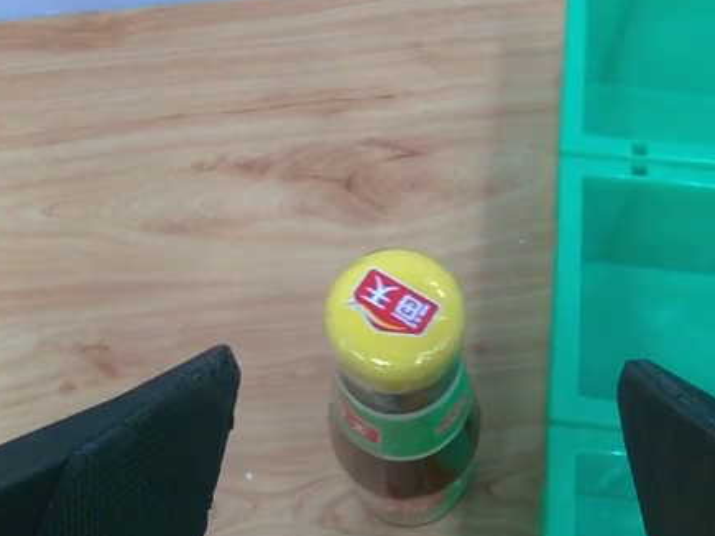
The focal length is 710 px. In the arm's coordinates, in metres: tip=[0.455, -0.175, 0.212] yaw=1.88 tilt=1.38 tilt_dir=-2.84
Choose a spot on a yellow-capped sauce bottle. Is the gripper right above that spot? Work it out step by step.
Yellow-capped sauce bottle: at (406, 415)
Spot straight below the gripper: (424, 413)
Gap right in the picture ≈ -0.004 m
Gap up in the picture ≈ 0.002 m
Picture right, in the arm's axes = (cos(yaw), sin(yaw)) = (cos(1.88), sin(1.88)) = (-0.304, 0.953)
Picture up, in the arm's axes = (-sin(yaw), cos(yaw)) = (-0.953, -0.304)
Move = gap right × picture right + gap up × picture up = -0.004 × (-0.304, 0.953) + 0.002 × (-0.953, -0.304) = (-0.001, -0.004) m
New position = tip + move = (0.455, -0.175) + (-0.001, -0.004) = (0.454, -0.179) m
Distance to move = √((-0.001)² + (-0.004)²) = 0.004 m
Lined up (within 0.02 m)? 0.004 < 0.02, so yes
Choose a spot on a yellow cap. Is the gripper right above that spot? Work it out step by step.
Yellow cap: at (396, 319)
Spot straight below the gripper: (424, 413)
Gap right in the picture ≈ -0.006 m
Gap up in the picture ≈ 0.014 m
Picture right, in the arm's axes = (cos(yaw), sin(yaw)) = (cos(1.88), sin(1.88)) = (-0.304, 0.953)
Picture up, in the arm's axes = (-sin(yaw), cos(yaw)) = (-0.953, -0.304)
Move = gap right × picture right + gap up × picture up = -0.006 × (-0.304, 0.953) + 0.014 × (-0.953, -0.304) = (-0.012, -0.010) m
New position = tip + move = (0.455, -0.175) + (-0.012, -0.010) = (0.443, -0.185) m
Distance to move = √((-0.012)² + (-0.010)²) = 0.016 m
Lined up (within 0.02 m)? 0.016 < 0.02, so yes
